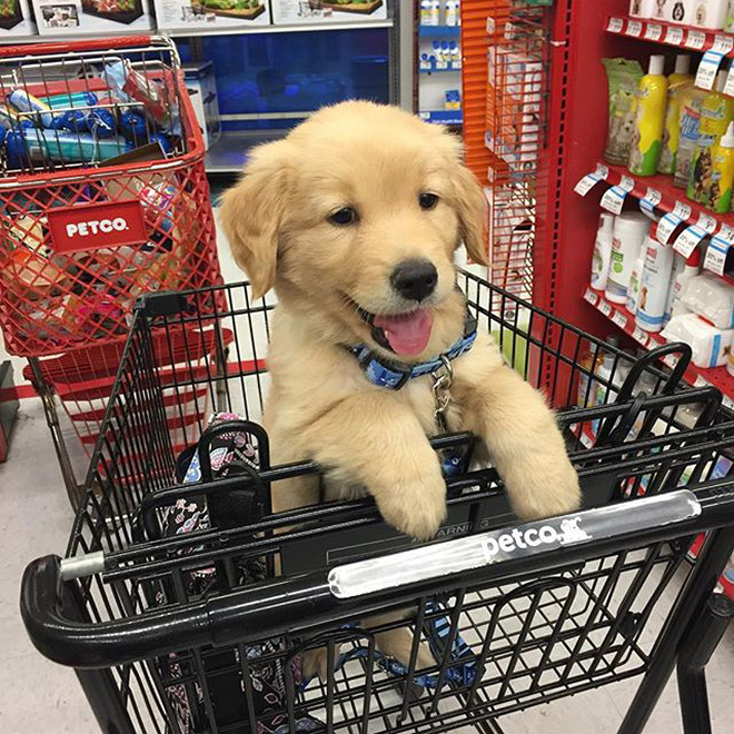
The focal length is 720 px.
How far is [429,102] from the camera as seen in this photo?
4.52m

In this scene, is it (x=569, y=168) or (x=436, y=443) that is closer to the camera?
(x=436, y=443)

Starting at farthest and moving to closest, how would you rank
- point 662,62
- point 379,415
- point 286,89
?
point 286,89, point 662,62, point 379,415

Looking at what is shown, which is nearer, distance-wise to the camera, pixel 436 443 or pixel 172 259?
pixel 436 443

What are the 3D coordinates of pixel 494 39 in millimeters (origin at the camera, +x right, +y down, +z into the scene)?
(407, -1046, 2289)

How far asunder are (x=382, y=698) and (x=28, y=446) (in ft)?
4.95

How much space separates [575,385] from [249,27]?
3170mm

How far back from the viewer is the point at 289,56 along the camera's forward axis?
5.07m

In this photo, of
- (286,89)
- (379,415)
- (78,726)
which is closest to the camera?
(379,415)

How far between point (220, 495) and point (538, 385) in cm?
165

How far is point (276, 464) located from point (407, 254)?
36cm

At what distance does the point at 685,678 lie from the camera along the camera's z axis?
0.88 m

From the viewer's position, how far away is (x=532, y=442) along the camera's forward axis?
852 millimetres

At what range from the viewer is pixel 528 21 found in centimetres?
208

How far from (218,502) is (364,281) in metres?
0.38

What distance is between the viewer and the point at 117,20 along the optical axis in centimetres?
418

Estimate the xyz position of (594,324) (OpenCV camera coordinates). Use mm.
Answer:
(724, -136, 2281)

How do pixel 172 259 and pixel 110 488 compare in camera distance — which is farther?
pixel 172 259

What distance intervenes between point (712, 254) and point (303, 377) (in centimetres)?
106

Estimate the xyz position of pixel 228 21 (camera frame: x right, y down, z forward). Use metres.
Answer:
(-0.81, -2.01, 4.18)

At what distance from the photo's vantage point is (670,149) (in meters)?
1.86

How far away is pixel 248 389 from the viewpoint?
2.49m

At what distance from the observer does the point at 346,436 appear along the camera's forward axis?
899 mm
